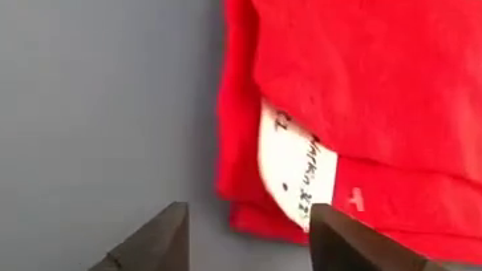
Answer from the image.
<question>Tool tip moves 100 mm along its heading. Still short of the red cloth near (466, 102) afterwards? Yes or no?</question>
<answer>no</answer>
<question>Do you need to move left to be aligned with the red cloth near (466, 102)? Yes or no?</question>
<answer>no</answer>
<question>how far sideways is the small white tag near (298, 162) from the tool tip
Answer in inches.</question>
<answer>right 0.6</answer>
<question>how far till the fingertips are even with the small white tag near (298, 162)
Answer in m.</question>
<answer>0.021</answer>
